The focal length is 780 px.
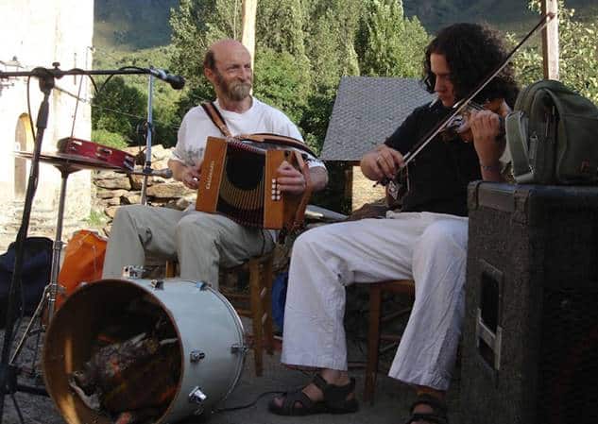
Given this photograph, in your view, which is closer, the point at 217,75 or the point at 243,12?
the point at 217,75

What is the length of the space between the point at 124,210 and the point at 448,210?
53.2 inches

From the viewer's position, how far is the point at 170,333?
8.63 ft

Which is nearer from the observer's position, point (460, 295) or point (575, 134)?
point (575, 134)

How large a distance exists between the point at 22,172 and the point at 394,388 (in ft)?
37.7

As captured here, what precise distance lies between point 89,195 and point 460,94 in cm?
1292

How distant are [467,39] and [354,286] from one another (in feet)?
5.37

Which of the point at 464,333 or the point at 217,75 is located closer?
the point at 464,333

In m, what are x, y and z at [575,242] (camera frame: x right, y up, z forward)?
(0.60, -0.07, 1.69)

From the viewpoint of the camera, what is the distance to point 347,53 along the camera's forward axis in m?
40.8

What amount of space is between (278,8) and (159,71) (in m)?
33.5

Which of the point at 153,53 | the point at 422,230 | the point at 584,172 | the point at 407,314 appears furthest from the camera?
the point at 153,53

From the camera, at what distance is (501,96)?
290cm

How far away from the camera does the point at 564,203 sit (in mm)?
1684

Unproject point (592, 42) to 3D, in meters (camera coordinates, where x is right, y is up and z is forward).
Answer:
(5.68, 3.29, 15.11)

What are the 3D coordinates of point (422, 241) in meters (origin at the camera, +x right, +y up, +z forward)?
(0.42, -0.10, 2.66)

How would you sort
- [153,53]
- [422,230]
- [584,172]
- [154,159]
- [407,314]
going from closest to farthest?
[584,172] < [422,230] < [407,314] < [154,159] < [153,53]

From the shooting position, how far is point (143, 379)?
2.55m

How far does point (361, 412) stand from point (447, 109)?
1.22 m

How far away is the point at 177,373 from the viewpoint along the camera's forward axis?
2.53 meters

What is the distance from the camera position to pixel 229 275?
523 centimetres

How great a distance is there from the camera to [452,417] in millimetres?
2947

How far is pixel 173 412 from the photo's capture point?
2373 millimetres
